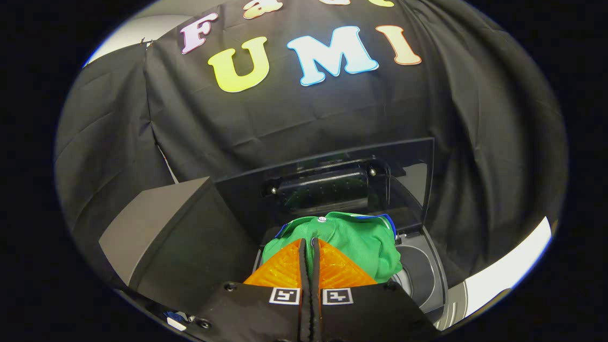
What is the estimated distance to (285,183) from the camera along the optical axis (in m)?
0.27

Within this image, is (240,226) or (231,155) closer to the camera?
(240,226)

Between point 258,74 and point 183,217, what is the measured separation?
0.76 metres

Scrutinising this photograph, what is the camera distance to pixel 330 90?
0.68 meters

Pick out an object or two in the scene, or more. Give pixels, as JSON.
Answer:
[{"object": "green garment", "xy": [363, 239]}]

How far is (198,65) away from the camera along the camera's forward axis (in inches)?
25.31

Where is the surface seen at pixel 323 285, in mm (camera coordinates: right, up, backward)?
(9, -68, -73)

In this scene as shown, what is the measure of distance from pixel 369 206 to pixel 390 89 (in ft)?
2.18

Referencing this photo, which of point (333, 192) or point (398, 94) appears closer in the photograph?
point (333, 192)

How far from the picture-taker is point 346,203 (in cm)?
26.8

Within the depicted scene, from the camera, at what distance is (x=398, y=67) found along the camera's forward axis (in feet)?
1.91

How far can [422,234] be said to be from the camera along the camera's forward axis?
276 millimetres

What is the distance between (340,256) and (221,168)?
939 millimetres

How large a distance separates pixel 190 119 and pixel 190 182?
25.80 inches

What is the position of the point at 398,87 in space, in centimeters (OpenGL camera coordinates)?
(41.9, 43.4, -62.8)

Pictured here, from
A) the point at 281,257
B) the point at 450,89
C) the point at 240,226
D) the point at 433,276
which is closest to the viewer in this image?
the point at 281,257

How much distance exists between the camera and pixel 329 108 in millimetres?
713

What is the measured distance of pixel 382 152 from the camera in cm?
23.7
